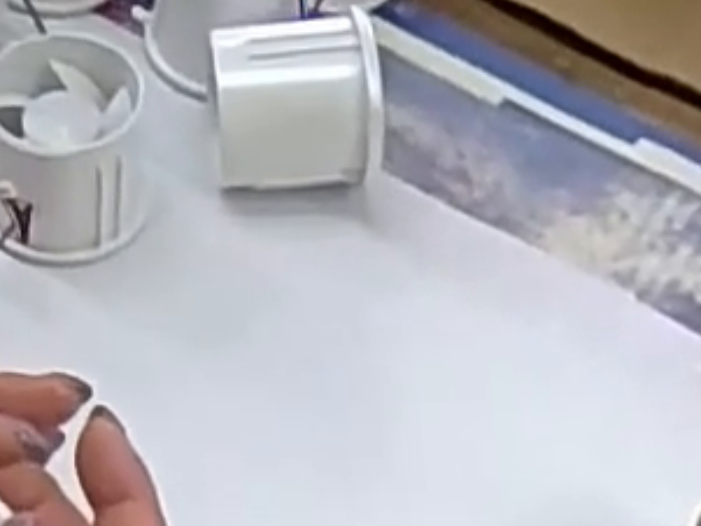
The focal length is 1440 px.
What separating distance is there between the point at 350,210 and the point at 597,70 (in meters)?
0.123

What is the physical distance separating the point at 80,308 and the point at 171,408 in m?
0.045

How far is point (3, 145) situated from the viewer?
1.381ft

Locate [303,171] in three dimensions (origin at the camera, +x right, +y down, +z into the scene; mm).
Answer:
(-15, -30, 469)

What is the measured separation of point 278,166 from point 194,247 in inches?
1.50

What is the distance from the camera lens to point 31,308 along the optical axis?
0.446 meters

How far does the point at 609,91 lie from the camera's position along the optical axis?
1.778 ft

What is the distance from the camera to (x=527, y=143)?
52.2cm

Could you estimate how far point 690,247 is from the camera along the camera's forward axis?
498 mm

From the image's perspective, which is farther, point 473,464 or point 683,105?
point 683,105

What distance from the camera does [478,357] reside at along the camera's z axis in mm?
449

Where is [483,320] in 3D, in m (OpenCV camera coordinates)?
(0.041, 0.018, 0.460)

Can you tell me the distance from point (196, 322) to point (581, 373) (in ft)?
0.389

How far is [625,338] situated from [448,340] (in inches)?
2.24

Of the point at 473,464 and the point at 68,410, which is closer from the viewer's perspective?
the point at 68,410

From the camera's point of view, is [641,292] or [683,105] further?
[683,105]

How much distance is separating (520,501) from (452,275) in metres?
0.083

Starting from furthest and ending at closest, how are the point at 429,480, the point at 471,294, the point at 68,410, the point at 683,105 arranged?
the point at 683,105
the point at 471,294
the point at 429,480
the point at 68,410

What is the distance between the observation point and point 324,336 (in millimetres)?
454

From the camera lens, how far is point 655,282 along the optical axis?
1.592 feet

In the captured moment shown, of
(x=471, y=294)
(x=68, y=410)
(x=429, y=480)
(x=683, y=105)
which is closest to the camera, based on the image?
(x=68, y=410)

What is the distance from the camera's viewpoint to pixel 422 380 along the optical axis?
1.449ft

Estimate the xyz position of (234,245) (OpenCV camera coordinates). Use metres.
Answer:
(-0.038, -0.006, 0.474)
